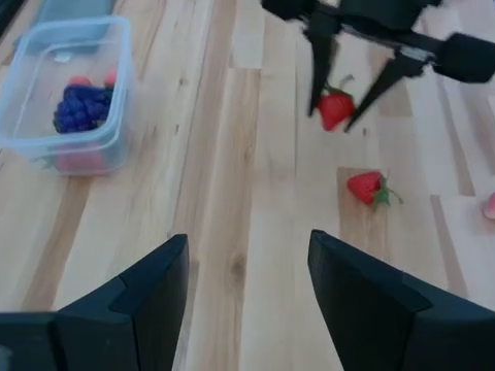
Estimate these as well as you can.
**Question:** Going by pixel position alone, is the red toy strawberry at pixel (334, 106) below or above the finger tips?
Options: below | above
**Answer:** above

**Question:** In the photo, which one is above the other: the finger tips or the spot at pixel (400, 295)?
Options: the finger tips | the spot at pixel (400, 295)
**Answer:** the finger tips

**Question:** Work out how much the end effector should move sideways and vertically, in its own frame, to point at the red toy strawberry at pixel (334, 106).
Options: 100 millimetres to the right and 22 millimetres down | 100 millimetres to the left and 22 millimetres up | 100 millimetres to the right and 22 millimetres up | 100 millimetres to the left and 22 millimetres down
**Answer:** 100 millimetres to the right and 22 millimetres up

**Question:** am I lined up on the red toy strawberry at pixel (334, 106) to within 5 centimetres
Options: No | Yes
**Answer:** No

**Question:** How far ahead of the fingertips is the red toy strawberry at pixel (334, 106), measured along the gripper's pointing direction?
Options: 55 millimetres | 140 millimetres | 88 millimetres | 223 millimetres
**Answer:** 223 millimetres

